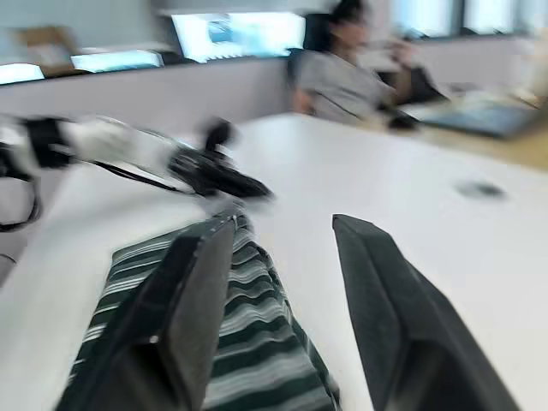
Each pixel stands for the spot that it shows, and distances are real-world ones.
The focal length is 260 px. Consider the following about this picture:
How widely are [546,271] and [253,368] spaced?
26.4 cm

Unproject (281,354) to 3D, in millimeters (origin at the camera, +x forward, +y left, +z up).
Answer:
(179, -5, -94)

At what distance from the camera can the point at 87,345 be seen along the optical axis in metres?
0.208

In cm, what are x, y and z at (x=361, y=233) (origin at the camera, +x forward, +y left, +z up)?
(7.6, -2.6, -0.5)

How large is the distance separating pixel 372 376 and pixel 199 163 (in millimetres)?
348

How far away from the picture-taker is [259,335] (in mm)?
194

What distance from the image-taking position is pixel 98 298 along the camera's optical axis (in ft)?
0.832

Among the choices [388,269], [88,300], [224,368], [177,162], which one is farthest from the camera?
[177,162]

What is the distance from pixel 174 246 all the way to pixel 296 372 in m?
0.140

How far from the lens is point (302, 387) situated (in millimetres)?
160

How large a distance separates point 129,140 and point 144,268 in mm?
194

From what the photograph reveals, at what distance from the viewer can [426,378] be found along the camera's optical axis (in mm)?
52

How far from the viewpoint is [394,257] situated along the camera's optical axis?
2.63 inches

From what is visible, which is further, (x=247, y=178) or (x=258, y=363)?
(x=247, y=178)

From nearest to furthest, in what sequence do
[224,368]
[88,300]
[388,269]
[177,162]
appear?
[388,269] < [224,368] < [88,300] < [177,162]

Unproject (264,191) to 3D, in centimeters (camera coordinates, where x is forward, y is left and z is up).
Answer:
(37.2, 1.4, 3.8)

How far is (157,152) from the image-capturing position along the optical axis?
371mm

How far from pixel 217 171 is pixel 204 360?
319 millimetres

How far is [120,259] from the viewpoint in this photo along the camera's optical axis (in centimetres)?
30.1

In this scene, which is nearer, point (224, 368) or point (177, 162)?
point (224, 368)

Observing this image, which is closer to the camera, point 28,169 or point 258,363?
point 258,363

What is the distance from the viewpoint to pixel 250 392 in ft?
0.530

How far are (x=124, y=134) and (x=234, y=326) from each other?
1.032ft
